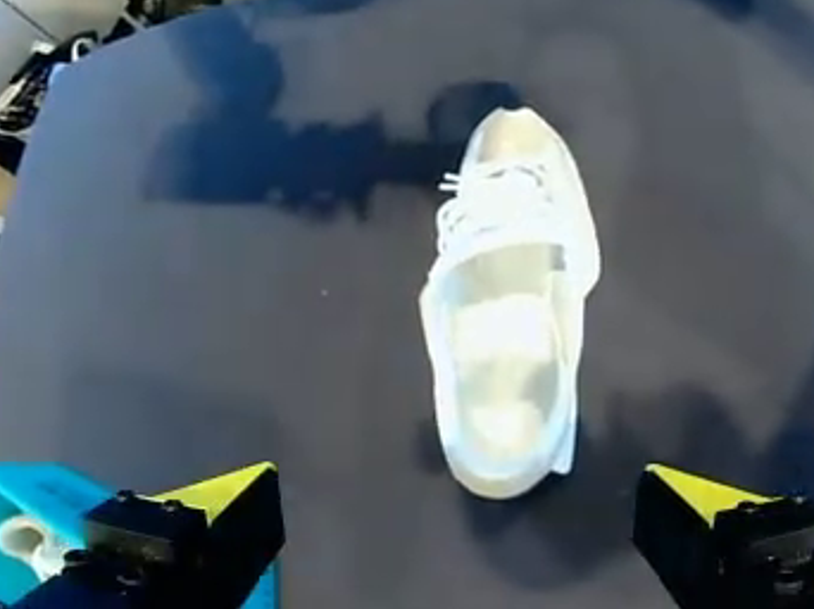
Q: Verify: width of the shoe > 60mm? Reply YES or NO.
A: YES
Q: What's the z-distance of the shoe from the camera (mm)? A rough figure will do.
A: 298
